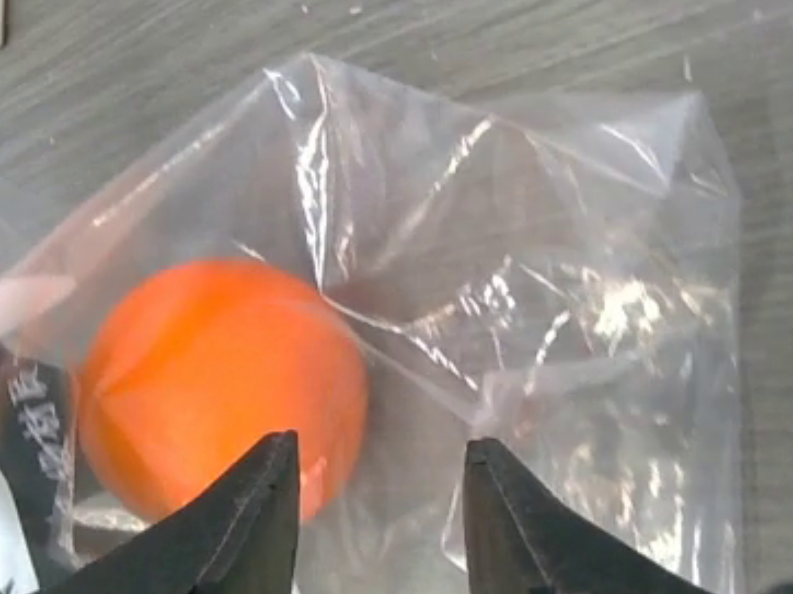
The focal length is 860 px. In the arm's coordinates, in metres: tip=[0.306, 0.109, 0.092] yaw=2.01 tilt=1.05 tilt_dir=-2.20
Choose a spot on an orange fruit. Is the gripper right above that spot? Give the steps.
Orange fruit: pixel (224, 351)
Spot straight below the gripper: (592, 419)
Offset right in the image ~ -0.062 m
Offset up in the image ~ 0.017 m
Image right, in the arm's axes = (cos(yaw), sin(yaw)) = (cos(2.01), sin(2.01)) = (-0.425, 0.905)
Image up, in the arm's axes = (-sin(yaw), cos(yaw)) = (-0.905, -0.425)
Move = offset right * image right + offset up * image up = -0.062 * (-0.425, 0.905) + 0.017 * (-0.905, -0.425) = (0.011, -0.063) m
Goal = tip + move = (0.306, 0.109) + (0.011, -0.063) = (0.317, 0.046) m
Length of the move = sqrt(0.011**2 + (-0.063)**2) = 0.064 m
Lined up (within 0.02 m)? 0.064 >= 0.02, so no
